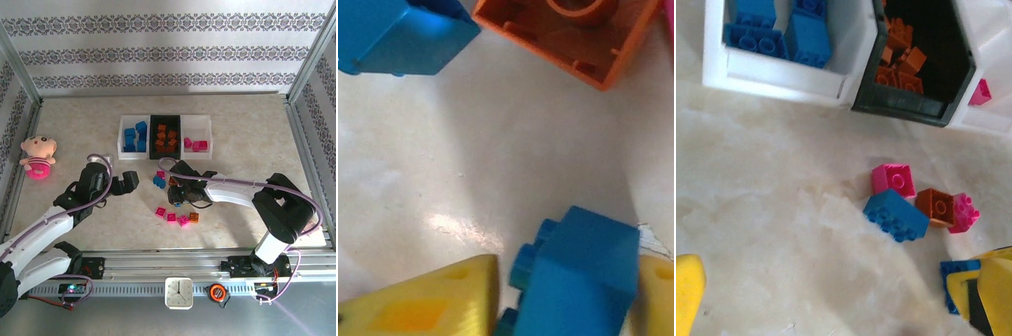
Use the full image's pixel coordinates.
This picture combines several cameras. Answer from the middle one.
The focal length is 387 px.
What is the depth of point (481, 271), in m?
0.079
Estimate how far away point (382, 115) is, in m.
0.113
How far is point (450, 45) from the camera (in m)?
0.097
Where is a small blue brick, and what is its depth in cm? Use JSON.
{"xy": [581, 265], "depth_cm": 7.4}
